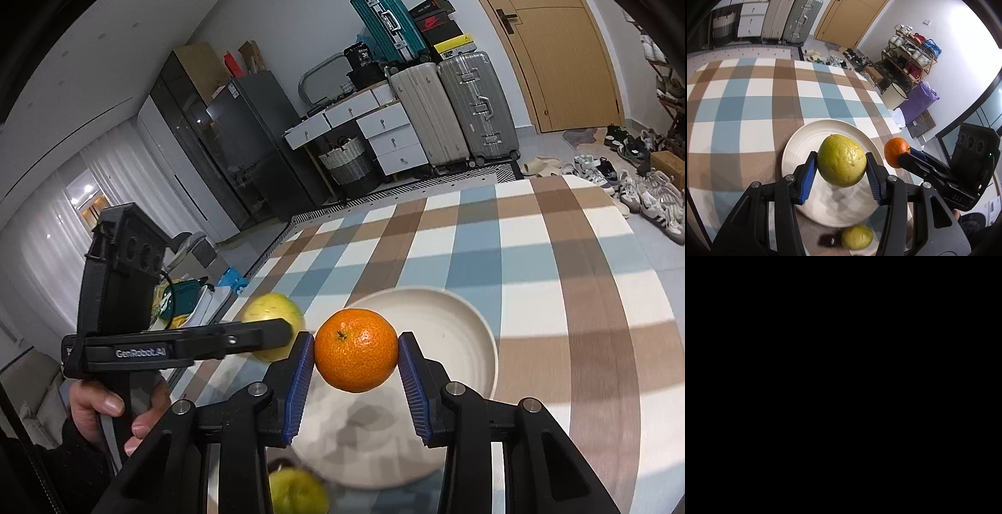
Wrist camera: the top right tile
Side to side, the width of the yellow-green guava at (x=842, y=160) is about 5.1cm.
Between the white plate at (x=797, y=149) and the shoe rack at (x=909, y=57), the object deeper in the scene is the shoe rack.
